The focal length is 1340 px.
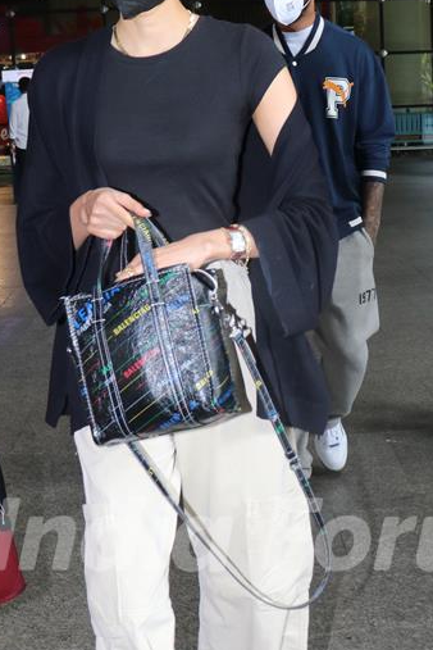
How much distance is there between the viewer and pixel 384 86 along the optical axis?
5.50 m

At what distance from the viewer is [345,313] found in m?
5.31

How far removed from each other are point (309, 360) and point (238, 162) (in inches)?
17.7

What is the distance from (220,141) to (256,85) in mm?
138

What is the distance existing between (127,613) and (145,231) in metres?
0.73

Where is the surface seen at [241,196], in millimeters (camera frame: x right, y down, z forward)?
(52, -264, 2770)

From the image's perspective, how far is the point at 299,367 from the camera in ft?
9.25

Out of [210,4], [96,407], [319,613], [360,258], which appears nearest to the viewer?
[96,407]

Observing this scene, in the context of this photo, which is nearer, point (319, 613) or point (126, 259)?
point (126, 259)

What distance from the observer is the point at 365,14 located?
2783 cm

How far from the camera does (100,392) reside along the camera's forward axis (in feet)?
8.20

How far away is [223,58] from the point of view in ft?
8.82

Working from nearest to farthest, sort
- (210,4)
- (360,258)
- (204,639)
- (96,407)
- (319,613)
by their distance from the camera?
(96,407)
(204,639)
(319,613)
(360,258)
(210,4)

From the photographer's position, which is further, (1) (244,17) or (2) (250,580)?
(1) (244,17)

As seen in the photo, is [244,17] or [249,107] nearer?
[249,107]

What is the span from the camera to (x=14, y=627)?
4180 mm

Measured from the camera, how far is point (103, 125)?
2647 millimetres

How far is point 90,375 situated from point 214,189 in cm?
47

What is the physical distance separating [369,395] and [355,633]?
3100 millimetres

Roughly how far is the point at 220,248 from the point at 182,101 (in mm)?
314

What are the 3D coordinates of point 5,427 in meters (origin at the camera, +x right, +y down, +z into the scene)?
(-1.03, 0.50, 6.65)

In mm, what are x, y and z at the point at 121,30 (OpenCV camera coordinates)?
(-192, -596, 2738)

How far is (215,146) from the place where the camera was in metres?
2.67
